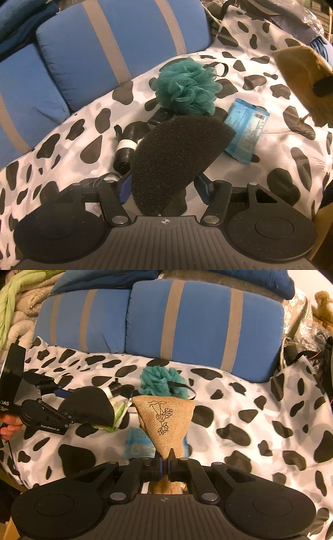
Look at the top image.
In camera coordinates, the black foam sponge @ (177, 149) has a depth of 13.9 centimetres.
The z-distance from the camera to pixel (142, 118) is 35.0 centimetres.
As the crow flies, the black foam sponge @ (177, 149) to the cow-print sheet @ (244, 174) is 13.8 centimetres.
Measured from the camera, the cow-print sheet @ (244, 174) is 20.9 centimetres away.
The estimated distance from the blue wipes pack @ (245, 133) to pixel (108, 14) is 47.5 centimetres.
